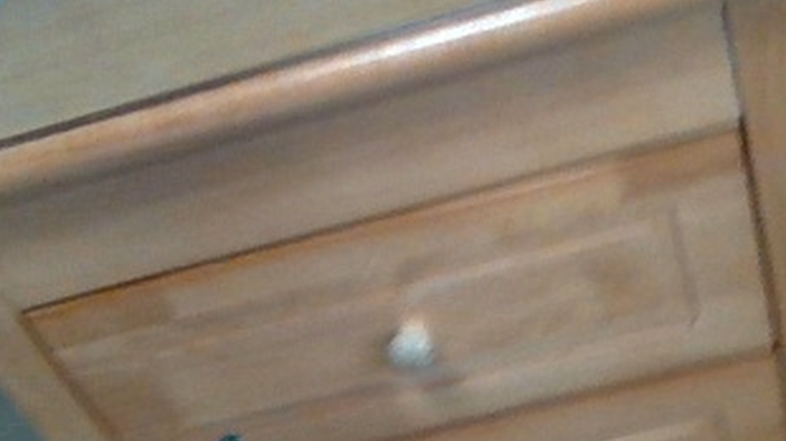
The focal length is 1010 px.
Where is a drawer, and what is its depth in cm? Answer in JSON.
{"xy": [561, 285], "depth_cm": 51.5}
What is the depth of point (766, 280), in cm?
52.0
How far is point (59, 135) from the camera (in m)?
0.448
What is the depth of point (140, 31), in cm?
52.1
